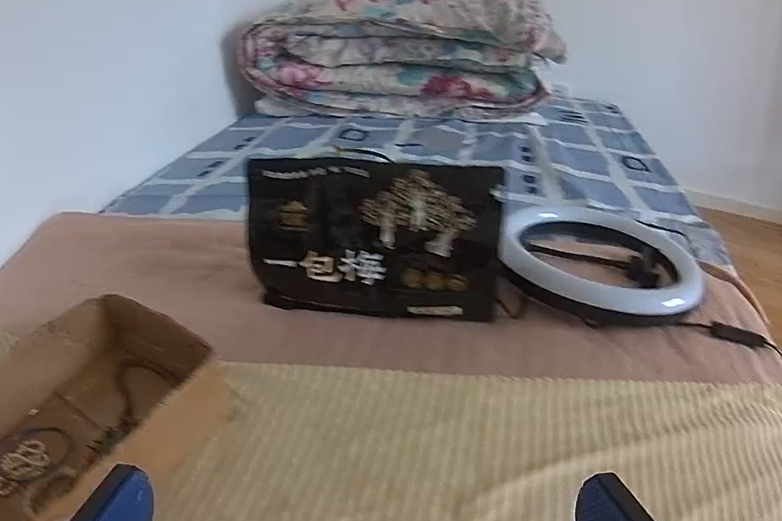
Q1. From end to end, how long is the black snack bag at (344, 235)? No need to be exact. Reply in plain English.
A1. Around 228 mm long.

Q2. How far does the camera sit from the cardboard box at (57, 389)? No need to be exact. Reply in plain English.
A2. Depth: 402 mm.

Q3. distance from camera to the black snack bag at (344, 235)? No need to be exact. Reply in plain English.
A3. The depth is 459 mm.

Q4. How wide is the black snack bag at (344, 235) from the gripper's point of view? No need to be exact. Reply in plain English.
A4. Looks like 142 mm.

